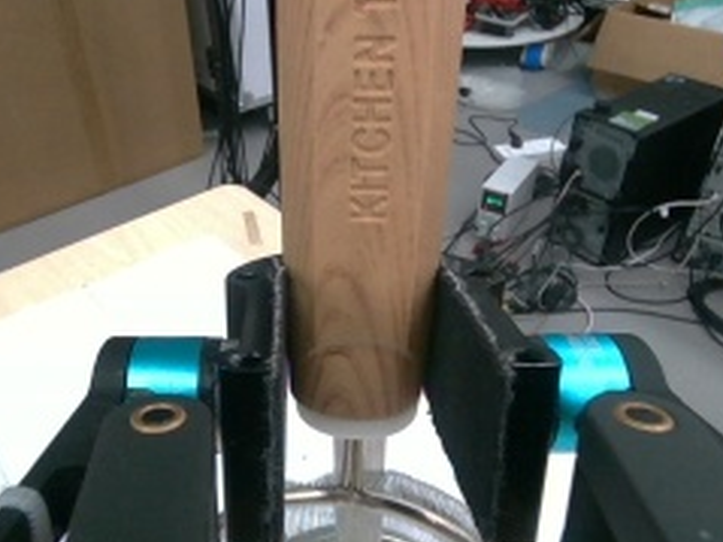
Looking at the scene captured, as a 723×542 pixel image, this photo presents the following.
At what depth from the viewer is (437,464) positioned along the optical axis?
437mm

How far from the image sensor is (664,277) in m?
1.724

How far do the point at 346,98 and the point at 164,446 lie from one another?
1.88 inches

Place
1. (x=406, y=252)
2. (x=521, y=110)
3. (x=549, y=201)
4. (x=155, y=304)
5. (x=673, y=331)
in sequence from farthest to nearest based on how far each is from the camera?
(x=521, y=110) → (x=549, y=201) → (x=673, y=331) → (x=155, y=304) → (x=406, y=252)

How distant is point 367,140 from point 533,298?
1.571 meters

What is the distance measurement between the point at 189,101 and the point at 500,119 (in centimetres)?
114.1

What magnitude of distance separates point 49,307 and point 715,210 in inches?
60.01

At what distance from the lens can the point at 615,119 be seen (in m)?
1.589

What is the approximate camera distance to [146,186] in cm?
204.7

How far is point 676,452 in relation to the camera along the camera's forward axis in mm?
63

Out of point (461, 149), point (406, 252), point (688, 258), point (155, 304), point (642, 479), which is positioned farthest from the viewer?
point (461, 149)

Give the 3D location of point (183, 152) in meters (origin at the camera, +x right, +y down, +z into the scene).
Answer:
(-0.601, -0.396, 2.165)

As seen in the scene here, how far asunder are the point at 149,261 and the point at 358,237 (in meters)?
0.567

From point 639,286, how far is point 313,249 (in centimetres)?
174.5

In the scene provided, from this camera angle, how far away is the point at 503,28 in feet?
9.453

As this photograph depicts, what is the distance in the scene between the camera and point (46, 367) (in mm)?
498

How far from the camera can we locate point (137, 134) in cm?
201.4

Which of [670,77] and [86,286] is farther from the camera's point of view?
[670,77]

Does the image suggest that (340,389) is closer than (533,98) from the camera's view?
Yes

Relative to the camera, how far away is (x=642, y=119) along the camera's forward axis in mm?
1598

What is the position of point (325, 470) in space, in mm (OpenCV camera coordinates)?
(-25, 131, 429)

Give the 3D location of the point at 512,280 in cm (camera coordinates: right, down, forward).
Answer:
(36.3, 2.3, 165.5)
